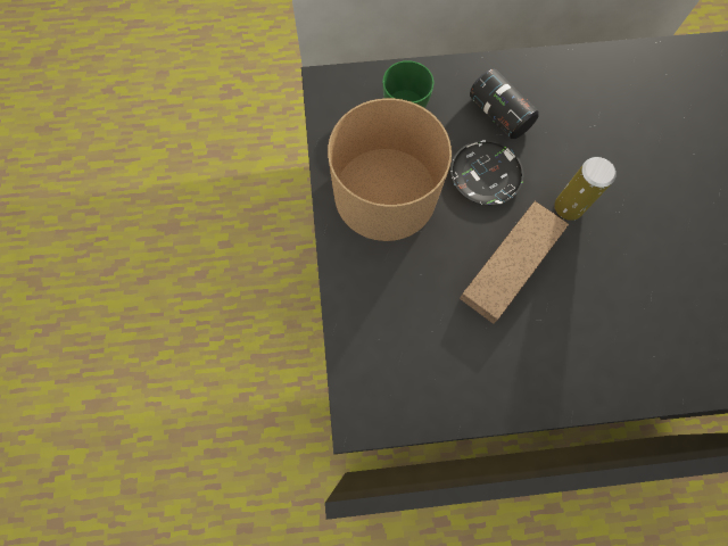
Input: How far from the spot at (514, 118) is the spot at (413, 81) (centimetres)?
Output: 20.7
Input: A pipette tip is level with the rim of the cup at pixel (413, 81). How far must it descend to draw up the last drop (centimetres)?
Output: 6.8
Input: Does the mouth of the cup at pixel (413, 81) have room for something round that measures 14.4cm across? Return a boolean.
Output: False
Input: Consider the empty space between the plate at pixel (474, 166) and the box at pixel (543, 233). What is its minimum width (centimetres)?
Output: 3.4
